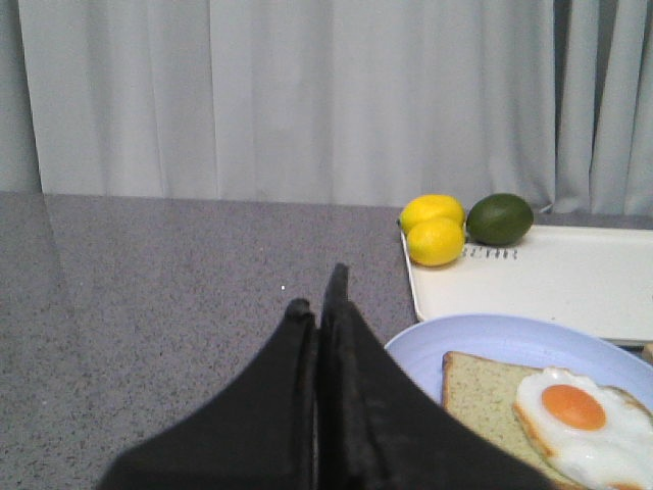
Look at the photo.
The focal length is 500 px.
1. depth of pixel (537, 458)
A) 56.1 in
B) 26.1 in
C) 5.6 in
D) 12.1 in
D
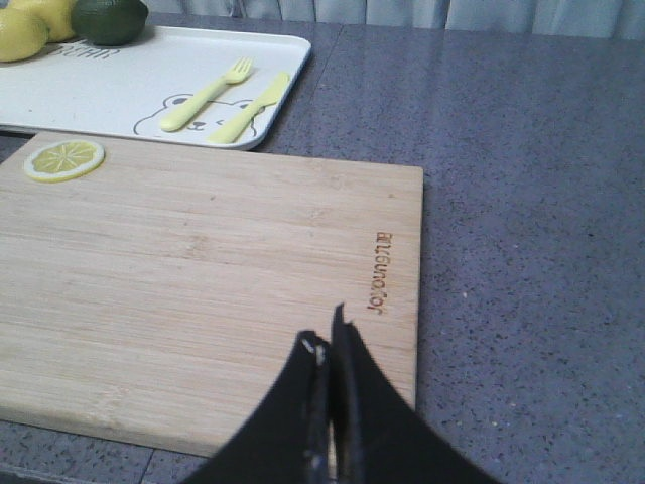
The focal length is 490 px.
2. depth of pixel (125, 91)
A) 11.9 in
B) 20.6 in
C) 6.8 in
B
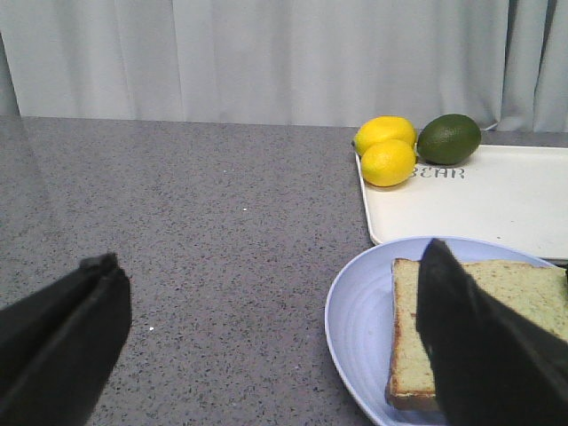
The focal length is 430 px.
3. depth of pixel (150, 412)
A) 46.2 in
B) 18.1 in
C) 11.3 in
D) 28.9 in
C
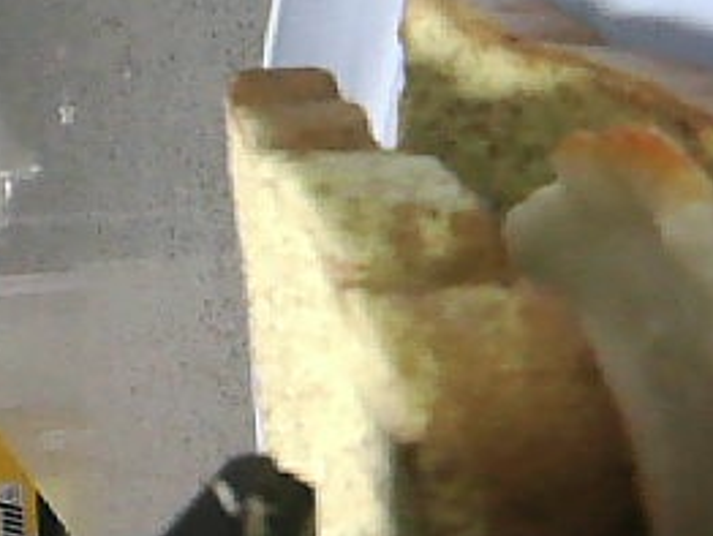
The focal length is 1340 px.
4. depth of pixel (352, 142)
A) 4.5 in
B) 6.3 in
B
